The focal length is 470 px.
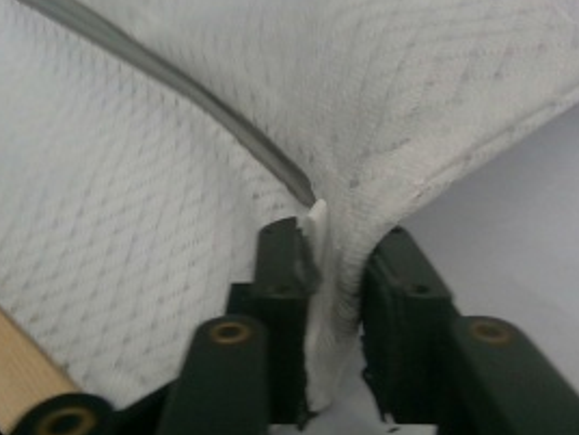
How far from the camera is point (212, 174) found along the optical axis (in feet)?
0.49

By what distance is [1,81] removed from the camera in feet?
0.62

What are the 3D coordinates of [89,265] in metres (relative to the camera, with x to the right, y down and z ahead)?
(-0.062, 0.015, 0.145)

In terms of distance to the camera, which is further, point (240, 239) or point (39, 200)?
point (39, 200)

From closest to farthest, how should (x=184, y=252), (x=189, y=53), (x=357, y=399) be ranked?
(x=357, y=399) < (x=184, y=252) < (x=189, y=53)

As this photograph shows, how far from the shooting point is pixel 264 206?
0.13m

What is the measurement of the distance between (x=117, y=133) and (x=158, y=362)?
0.09 metres

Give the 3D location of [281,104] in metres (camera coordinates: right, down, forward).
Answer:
(-0.002, -0.033, 0.140)

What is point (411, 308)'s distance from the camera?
7.2 centimetres

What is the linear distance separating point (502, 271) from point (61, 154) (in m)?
0.15

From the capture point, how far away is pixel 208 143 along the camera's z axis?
154 mm

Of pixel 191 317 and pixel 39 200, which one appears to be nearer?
pixel 191 317

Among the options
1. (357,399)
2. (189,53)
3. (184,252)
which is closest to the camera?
(357,399)

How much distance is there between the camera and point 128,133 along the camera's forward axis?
0.546ft

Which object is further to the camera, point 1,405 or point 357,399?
point 1,405

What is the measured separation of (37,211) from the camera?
0.16m

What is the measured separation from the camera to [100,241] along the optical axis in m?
0.15

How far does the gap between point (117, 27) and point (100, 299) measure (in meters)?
0.11

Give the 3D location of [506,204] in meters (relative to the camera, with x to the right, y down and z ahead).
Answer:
(0.065, -0.004, 0.140)

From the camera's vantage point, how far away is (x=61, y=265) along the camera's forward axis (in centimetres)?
14.8

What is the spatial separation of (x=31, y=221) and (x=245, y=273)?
86 millimetres
